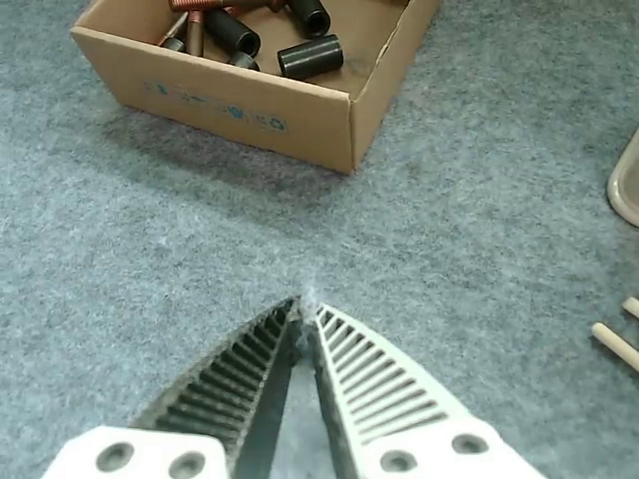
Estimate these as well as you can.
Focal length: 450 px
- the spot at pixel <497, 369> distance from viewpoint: 180mm
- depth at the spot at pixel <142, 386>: 186mm
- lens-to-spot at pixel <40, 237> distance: 226mm
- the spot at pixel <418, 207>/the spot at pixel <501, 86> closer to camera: The spot at pixel <418, 207>
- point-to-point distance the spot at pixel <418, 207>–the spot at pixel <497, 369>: 81mm
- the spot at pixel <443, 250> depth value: 207mm
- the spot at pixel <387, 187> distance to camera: 226mm
